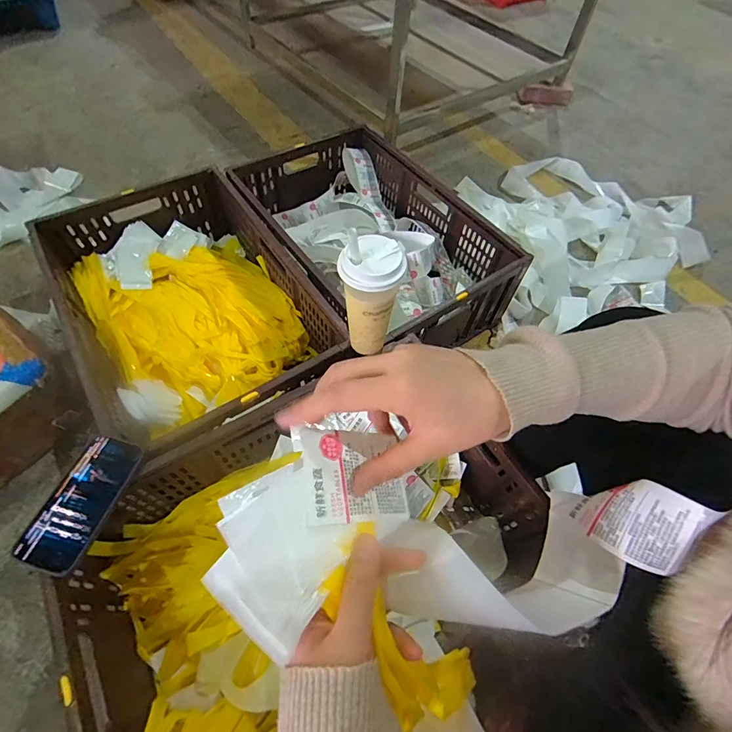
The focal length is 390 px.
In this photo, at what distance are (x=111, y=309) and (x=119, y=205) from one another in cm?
23.9

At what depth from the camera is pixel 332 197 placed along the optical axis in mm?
1050

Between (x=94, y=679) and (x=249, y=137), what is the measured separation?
1464 mm

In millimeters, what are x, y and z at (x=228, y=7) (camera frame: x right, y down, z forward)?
(-650, -1697, 1869)

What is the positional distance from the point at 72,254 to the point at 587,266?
127.8 centimetres

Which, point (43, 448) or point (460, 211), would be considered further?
point (460, 211)

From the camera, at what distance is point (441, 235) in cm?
97.3

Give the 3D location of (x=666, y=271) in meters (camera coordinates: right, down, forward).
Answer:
(0.807, -0.255, 1.062)

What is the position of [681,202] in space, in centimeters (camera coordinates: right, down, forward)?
(99.3, -51.5, 124.2)

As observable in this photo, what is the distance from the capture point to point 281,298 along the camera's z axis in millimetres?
872

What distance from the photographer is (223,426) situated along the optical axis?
0.583 metres

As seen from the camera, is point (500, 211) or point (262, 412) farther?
point (500, 211)

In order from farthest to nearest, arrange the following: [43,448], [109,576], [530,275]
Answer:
1. [530,275]
2. [43,448]
3. [109,576]

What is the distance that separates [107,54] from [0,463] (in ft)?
6.169

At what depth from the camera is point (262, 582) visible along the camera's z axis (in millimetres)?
195

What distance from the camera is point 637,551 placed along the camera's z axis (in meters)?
0.278

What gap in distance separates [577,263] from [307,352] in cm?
78.6

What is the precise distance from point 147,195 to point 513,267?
80.6 centimetres

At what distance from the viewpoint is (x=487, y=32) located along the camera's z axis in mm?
1718

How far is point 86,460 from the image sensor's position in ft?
1.723

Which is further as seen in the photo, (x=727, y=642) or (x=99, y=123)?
(x=99, y=123)

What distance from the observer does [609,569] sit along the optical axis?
30.1 centimetres

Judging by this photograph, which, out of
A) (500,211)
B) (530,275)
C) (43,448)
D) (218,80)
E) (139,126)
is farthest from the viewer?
(218,80)
